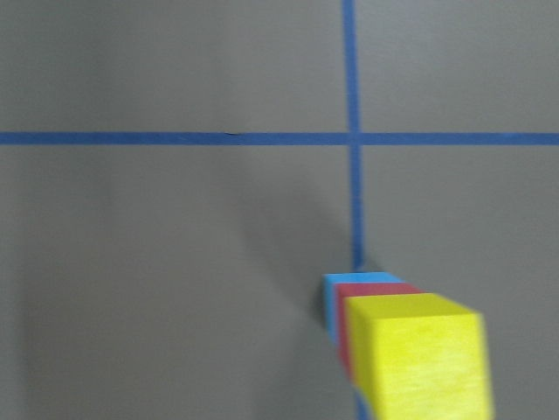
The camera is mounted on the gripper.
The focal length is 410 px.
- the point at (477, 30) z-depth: 32.9 centimeters
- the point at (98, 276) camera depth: 32.2 centimeters
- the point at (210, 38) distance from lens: 32.3 centimeters
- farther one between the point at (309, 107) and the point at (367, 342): The point at (309, 107)
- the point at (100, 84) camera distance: 32.1 centimeters
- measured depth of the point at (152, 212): 32.3 centimeters
